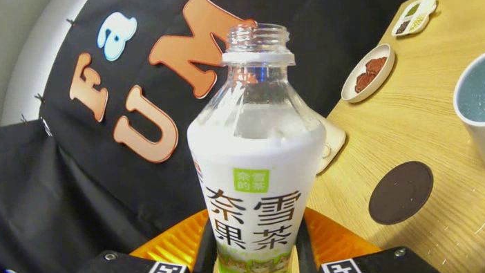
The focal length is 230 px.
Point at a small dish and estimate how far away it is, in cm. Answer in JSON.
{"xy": [383, 50], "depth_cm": 54.7}
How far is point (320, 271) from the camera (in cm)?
6.6
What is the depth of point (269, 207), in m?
0.084
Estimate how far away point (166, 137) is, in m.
0.796
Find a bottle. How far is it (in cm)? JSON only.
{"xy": [254, 135], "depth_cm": 7.7}
